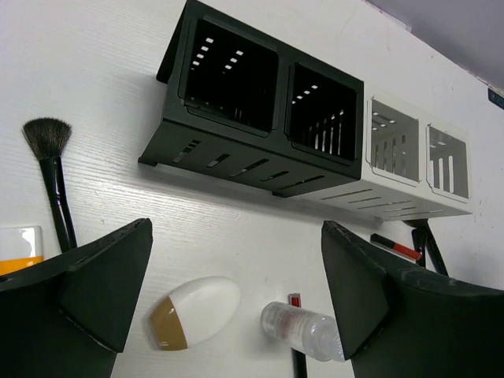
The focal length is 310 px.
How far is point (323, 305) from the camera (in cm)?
40.8
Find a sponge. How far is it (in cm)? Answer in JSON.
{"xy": [197, 311], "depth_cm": 30.9}
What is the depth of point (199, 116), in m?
0.23
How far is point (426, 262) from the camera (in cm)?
51.5
